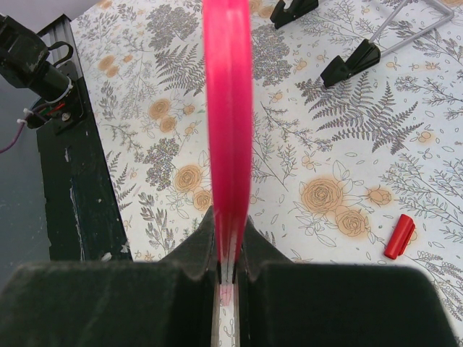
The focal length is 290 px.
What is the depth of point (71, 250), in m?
0.394
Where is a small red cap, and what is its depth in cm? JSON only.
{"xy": [399, 236], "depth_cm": 25.8}
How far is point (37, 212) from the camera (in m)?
0.454
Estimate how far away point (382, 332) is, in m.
0.030
